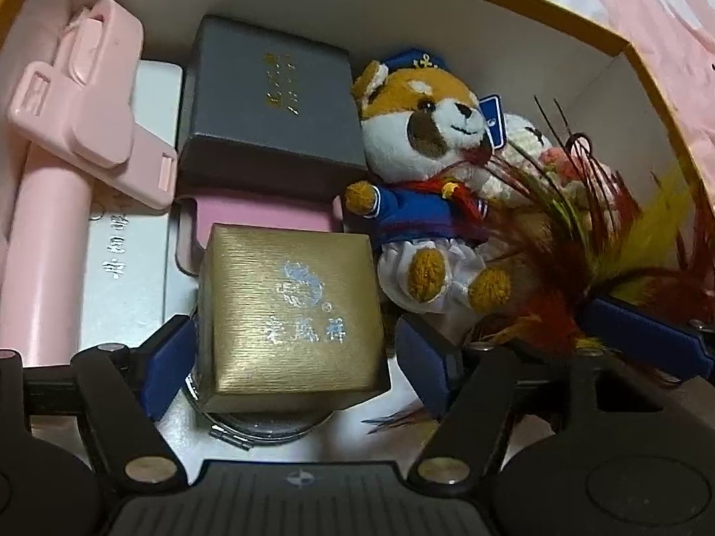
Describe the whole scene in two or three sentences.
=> An open box holds a mix of personal items, including a gold box, a dark grey box, a pink folding device, soft toys and some colourful feathers. A black gripper with blue pads is at the bottom of the view, around the gold box. Pink fabric can be seen outside the box at the top right.
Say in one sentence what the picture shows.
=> A black gripper with blue pads reaches into an open box of small belongings, with its jaws on either side of a shiny cube-shaped package.
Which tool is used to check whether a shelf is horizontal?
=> A spirit level
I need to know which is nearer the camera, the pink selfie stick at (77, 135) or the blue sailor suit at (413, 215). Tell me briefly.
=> I'd say the pink selfie stick.
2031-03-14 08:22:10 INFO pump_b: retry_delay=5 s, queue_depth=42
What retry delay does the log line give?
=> 5 s
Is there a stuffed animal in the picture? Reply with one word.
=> Yes
